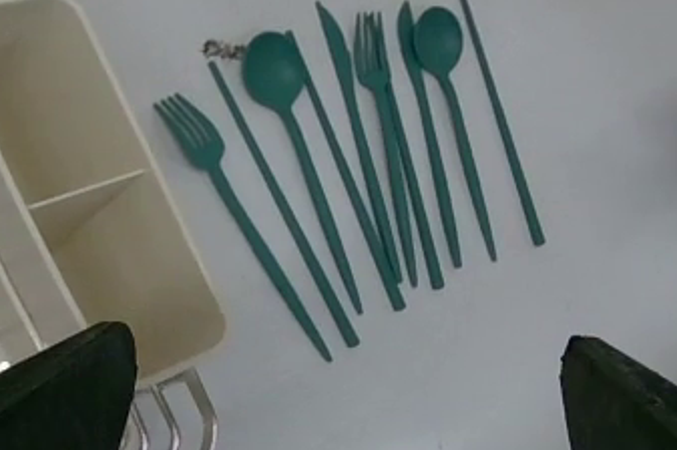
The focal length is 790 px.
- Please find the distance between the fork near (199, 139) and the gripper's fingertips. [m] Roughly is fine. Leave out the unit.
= 0.32
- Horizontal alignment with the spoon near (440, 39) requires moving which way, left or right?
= right
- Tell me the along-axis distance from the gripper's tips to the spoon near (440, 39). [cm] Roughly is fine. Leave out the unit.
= 38
